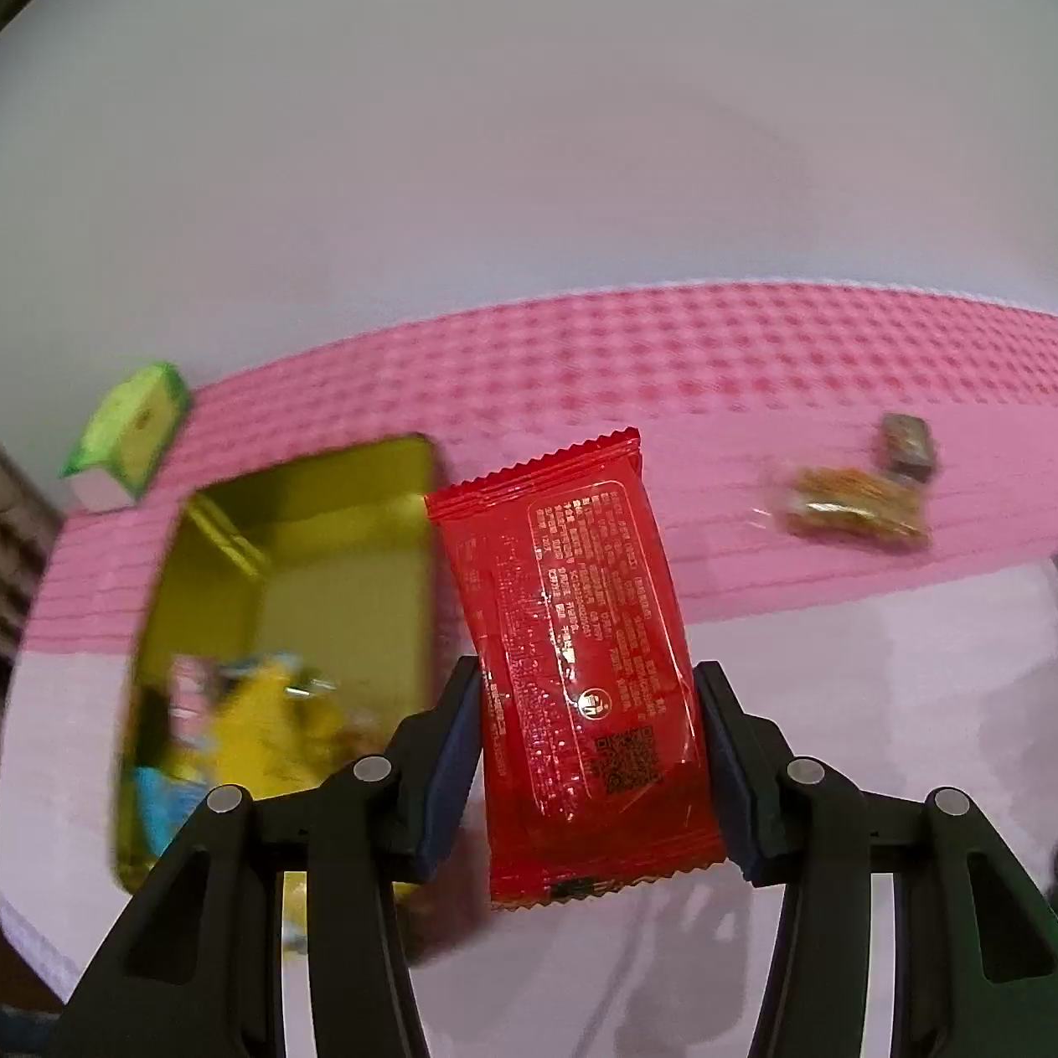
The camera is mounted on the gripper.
Q: What gripper opening do I need for the red packet at (591, 719) (mm)? No need to be exact.
A: About 43 millimeters.
